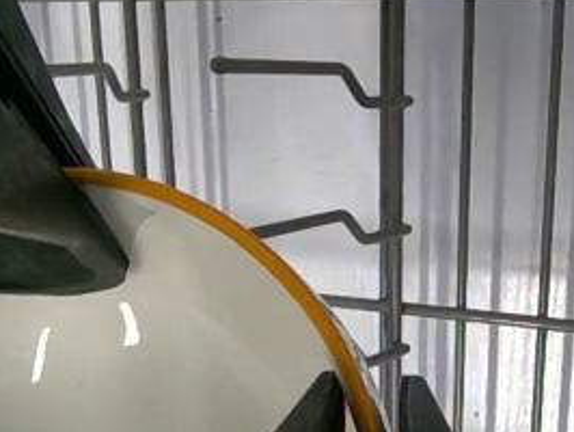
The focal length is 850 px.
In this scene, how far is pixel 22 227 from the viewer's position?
0.368ft

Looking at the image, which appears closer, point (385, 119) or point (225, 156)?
point (385, 119)

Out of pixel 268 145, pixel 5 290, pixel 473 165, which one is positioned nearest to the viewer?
pixel 5 290

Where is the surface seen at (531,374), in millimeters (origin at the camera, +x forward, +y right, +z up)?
(314, 94, -61)

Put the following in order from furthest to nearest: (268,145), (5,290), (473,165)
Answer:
1. (268,145)
2. (473,165)
3. (5,290)

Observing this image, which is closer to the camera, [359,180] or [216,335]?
[216,335]

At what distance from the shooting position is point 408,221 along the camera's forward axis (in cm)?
32.5

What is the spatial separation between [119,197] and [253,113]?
20.2 centimetres

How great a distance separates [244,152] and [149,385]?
0.20 meters

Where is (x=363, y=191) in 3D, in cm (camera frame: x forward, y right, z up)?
(33.1, 3.0, 0.9)

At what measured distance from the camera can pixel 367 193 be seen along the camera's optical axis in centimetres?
33.1

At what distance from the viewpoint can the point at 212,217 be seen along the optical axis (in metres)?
0.14

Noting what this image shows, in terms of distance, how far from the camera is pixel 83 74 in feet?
1.21

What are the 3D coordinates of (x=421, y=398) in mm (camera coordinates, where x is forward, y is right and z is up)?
(126, 20, -28)

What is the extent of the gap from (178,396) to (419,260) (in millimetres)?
178

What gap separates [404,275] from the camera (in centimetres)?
33.0

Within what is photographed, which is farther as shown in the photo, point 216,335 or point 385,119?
point 385,119

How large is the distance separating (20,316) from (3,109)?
0.06 metres

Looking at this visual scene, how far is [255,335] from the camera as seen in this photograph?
0.504ft

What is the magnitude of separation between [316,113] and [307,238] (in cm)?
5.0

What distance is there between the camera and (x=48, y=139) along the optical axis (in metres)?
0.14

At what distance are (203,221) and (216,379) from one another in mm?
35

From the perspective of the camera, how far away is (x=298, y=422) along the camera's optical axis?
11.7 centimetres
